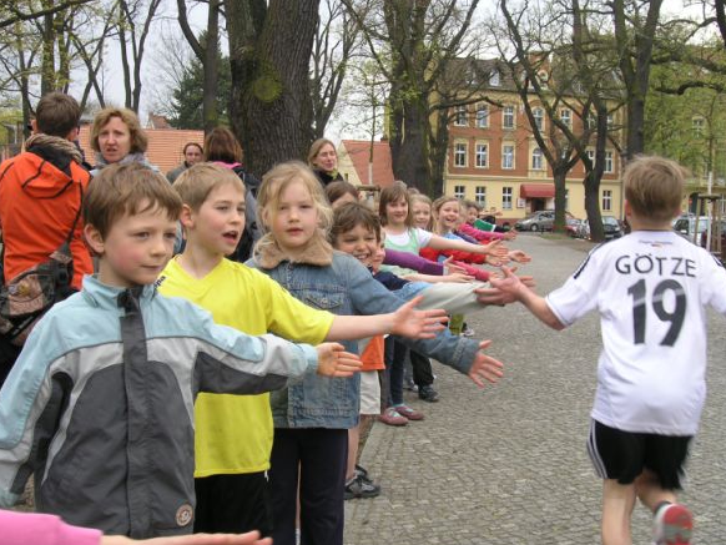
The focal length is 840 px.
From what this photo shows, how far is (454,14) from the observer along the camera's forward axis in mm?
24000

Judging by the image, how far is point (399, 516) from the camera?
4.83 meters

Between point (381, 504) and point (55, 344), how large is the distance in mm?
3200

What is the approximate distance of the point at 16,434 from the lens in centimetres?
219

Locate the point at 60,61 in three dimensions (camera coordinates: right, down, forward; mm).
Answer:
(-8604, -5996, 23824)

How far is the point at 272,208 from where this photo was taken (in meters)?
3.54

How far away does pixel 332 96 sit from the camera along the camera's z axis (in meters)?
32.3

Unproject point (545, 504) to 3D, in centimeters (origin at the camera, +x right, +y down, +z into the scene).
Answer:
(108, 137, 497)

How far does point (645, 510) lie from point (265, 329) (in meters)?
2.93

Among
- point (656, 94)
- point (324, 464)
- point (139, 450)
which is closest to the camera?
point (139, 450)

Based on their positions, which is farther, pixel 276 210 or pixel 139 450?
pixel 276 210

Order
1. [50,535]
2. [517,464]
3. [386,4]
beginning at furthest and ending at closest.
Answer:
[386,4] > [517,464] > [50,535]

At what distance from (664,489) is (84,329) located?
7.99 ft

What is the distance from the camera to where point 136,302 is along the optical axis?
2.36 m

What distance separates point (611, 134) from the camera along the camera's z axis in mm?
53955

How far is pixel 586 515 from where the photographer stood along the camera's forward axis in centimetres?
478

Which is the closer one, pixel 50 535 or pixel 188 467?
pixel 50 535

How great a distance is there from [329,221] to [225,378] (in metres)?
1.42

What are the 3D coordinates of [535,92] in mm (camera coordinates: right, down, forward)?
(7620, -7923, 37191)

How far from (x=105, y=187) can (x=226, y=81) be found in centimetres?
4025

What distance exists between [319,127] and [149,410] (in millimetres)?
30252

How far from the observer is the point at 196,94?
156ft

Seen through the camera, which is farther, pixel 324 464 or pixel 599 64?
pixel 599 64
